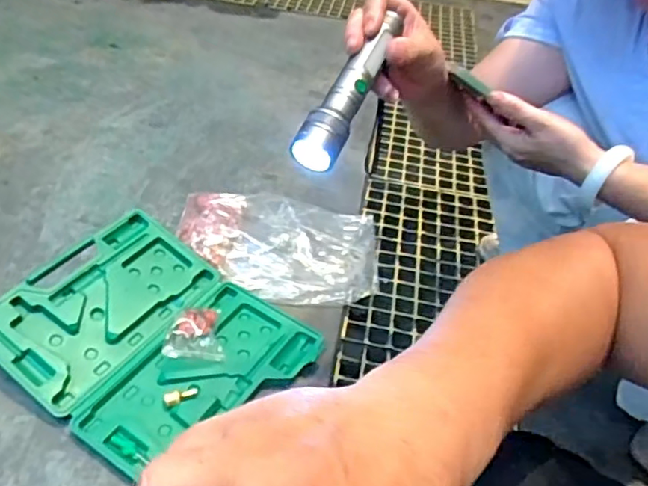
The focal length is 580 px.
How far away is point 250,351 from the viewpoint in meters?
0.886

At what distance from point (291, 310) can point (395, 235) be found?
30.4cm

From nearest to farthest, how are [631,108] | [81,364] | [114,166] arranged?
[631,108] < [81,364] < [114,166]

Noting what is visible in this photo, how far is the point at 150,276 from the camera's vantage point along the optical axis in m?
0.935

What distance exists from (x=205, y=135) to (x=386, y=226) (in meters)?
0.488

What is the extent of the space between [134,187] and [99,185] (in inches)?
2.76

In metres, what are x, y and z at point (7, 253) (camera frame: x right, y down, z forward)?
(-0.551, 0.019, 0.982)

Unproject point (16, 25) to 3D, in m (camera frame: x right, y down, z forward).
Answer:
(-0.903, -0.637, 1.651)

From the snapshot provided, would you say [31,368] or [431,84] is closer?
[431,84]

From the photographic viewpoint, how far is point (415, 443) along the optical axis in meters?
0.225

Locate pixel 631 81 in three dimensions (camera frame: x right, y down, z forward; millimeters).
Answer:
(370, -195, 716)

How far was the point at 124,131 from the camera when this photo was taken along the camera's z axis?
130.5 cm

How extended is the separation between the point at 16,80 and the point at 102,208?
1.809 ft

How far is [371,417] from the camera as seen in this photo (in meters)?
0.228

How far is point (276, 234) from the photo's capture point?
1.058 metres

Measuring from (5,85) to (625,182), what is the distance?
4.507ft

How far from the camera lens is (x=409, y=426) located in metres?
0.230

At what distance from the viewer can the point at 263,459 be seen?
19.7 cm

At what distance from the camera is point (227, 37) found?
1748 mm

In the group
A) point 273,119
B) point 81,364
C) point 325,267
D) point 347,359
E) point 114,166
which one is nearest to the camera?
point 81,364

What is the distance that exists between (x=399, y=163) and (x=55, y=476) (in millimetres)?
954

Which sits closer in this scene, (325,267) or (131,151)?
(325,267)

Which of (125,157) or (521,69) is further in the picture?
(125,157)
